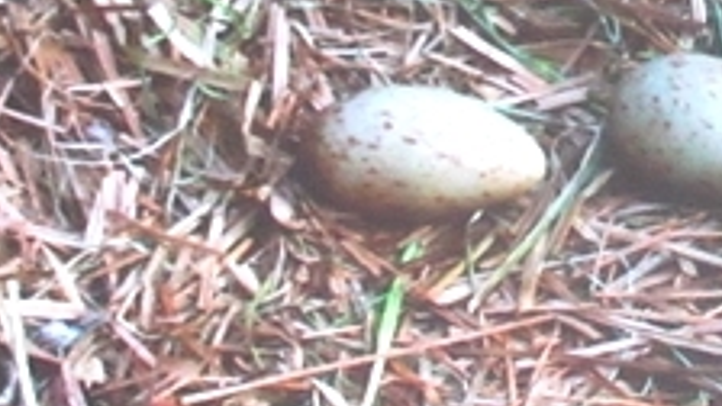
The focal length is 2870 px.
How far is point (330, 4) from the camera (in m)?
1.058
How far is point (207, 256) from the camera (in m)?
0.974
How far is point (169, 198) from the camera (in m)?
0.990
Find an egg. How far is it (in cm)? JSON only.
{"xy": [420, 156], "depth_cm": 98.0}
